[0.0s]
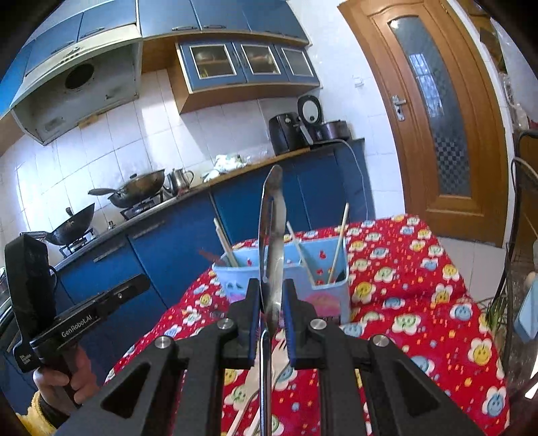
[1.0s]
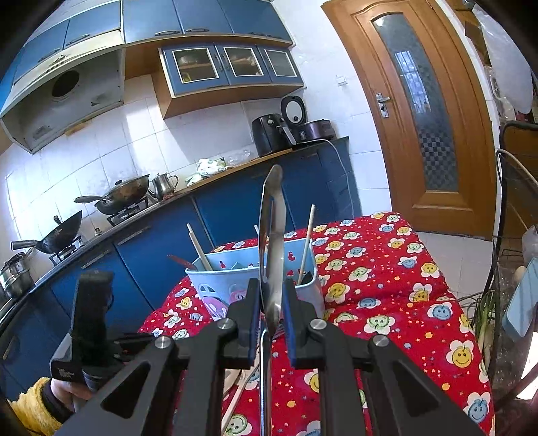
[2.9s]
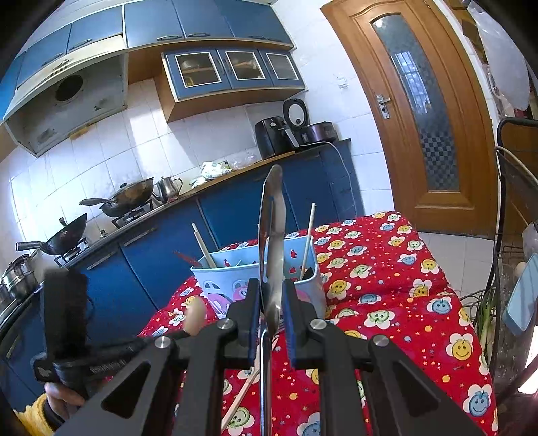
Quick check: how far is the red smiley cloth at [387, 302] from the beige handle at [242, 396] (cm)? 23.2
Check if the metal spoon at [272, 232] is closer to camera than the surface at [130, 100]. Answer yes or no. Yes
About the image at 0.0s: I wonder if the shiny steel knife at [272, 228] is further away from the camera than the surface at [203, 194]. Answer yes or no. No
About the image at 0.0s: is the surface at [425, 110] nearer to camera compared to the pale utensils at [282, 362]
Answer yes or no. No
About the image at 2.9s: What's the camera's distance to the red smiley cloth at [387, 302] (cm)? 25.4
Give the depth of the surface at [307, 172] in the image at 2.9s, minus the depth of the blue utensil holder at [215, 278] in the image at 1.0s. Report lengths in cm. 92.2
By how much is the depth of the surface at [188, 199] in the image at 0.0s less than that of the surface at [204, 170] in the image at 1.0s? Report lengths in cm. 13.5
